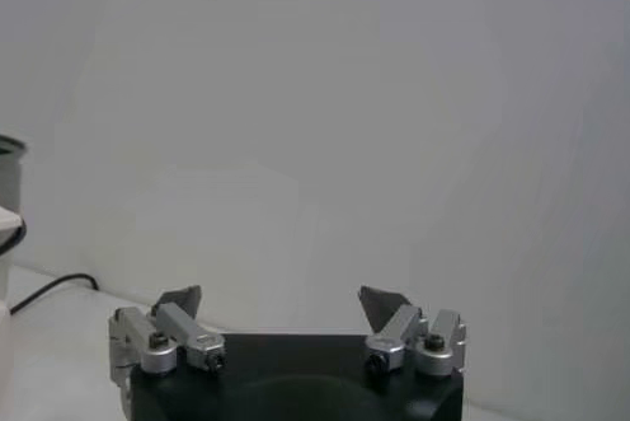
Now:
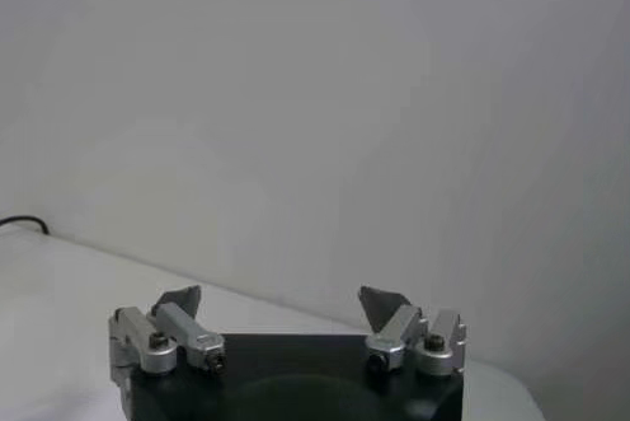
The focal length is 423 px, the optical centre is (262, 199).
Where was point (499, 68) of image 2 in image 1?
[577, 115]
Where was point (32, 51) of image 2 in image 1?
[83, 109]
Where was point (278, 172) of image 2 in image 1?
[336, 227]
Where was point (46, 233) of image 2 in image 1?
[96, 289]
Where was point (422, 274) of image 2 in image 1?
[497, 335]
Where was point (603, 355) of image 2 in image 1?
out of view
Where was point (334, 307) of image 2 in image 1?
hidden
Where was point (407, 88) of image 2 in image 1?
[473, 139]
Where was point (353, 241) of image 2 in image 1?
[419, 299]
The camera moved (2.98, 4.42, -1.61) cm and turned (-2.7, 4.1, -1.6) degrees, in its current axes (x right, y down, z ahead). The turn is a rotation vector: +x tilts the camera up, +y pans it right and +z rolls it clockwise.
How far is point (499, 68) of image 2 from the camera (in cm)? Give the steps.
Match in image 1: (577, 115)
Lens distortion: small
With the camera's turn undone = (577, 115) rotated by (2.7, -4.1, 1.6) degrees = (537, 107)
Disparity in y = 107 - 68 = 39 px
Pixels from centre = 107 - 199 = -92 px
Depth = (focal length * move down - pixels from centre * move ahead) / disparity = (423 * 4.42 - (-92) * (-1.61)) / 39 = (1869.66 - 148.12) / 39 = 1721.54 / 39 = 44.1 cm
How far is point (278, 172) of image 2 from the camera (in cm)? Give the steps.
Match in image 1: (336, 227)
Lens distortion: small
With the camera's turn undone = (336, 227) rotated by (2.7, -4.1, 1.6) degrees = (304, 208)
Disparity in y = 208 - 172 = 36 px
Pixels from centre = 208 - 199 = 9 px
Depth = (focal length * move down - pixels from centre * move ahead) / disparity = (423 * 4.42 - 9 * (-1.61)) / 36 = (1869.66 - (-14.49)) / 36 = 1884.15 / 36 = 52.3 cm
